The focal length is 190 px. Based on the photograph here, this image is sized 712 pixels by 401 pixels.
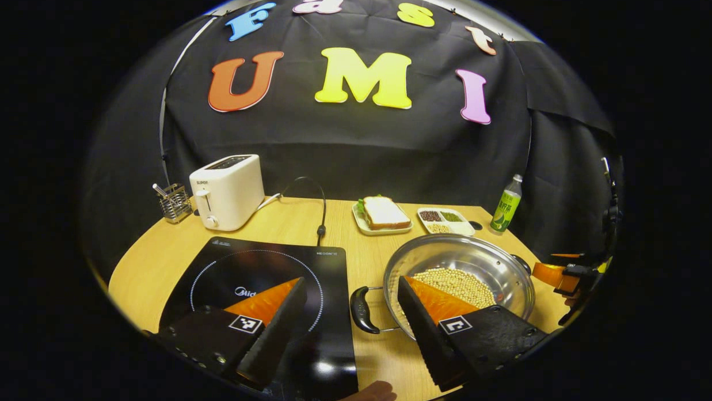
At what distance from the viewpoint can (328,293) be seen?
0.214 m

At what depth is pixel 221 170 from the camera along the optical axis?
1.052 feet

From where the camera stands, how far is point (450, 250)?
0.984 ft

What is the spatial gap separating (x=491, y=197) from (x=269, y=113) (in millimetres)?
948

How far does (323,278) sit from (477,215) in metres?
0.535

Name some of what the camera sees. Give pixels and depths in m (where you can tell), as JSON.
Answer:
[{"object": "divided snack tray", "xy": [446, 219], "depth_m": 0.468}, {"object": "black induction cooktop", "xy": [244, 268], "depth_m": 0.226}, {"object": "green bottle", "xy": [507, 204], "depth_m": 0.374}, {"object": "wire utensil holder", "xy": [174, 202]}, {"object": "steel pot", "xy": [471, 258], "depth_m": 0.286}, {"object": "white toaster", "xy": [227, 190], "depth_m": 0.324}]

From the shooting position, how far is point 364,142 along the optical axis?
61.5cm

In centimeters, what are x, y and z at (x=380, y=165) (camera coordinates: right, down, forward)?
(8.6, -14.4, 64.5)

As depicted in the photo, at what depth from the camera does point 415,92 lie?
1.781ft

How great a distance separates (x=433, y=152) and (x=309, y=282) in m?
0.618

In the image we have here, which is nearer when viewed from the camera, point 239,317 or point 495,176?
point 239,317

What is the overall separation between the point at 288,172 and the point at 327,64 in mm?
478

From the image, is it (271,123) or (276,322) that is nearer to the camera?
(276,322)

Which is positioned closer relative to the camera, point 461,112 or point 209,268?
point 209,268

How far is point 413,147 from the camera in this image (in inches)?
24.25

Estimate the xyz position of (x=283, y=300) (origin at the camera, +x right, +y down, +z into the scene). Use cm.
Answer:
(-5.0, 7.7, 10.2)

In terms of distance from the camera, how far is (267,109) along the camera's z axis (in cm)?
51.3

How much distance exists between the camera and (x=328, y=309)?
0.189m
